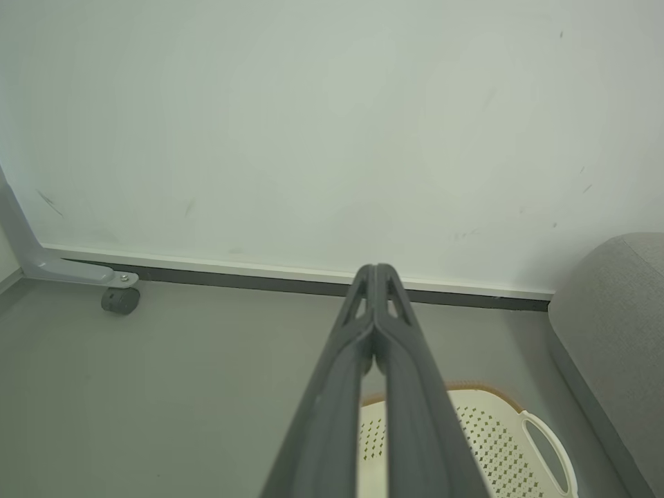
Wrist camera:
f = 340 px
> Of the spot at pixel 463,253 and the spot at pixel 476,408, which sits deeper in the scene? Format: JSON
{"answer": "spot at pixel 463,253"}
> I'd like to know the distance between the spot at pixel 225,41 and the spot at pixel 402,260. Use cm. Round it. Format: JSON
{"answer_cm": 50}
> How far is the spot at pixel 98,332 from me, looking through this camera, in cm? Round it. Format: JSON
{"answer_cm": 67}
